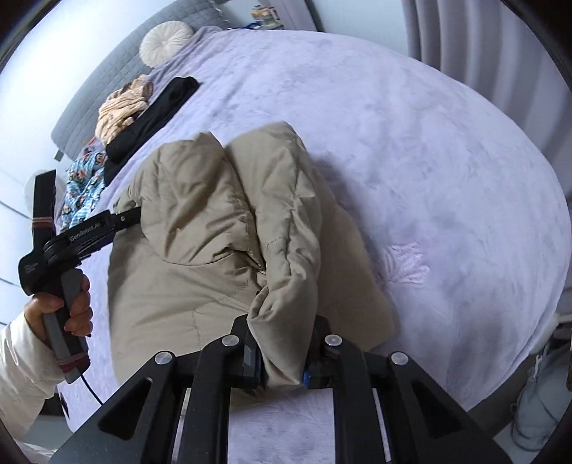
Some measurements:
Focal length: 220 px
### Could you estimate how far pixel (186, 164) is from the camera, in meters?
0.182m or so.

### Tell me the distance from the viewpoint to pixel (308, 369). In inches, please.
2.9in or so.

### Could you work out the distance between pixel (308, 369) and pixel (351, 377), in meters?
0.019m or so.

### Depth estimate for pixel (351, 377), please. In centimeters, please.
Approximately 6.0cm.

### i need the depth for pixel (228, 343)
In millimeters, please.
79mm.

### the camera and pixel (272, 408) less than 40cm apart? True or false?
True

